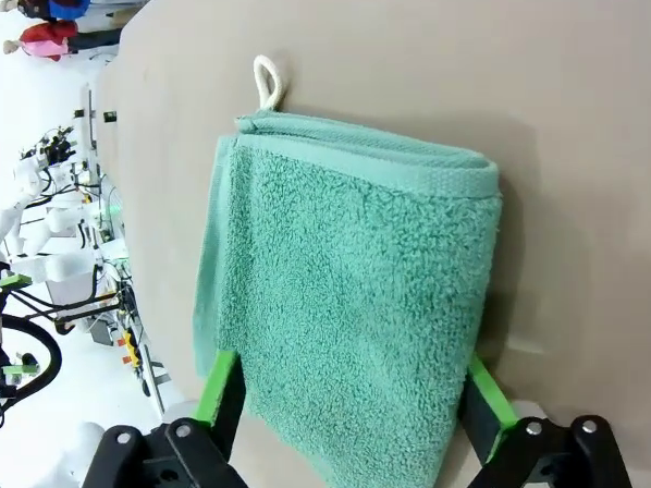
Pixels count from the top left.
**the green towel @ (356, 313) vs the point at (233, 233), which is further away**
the point at (233, 233)

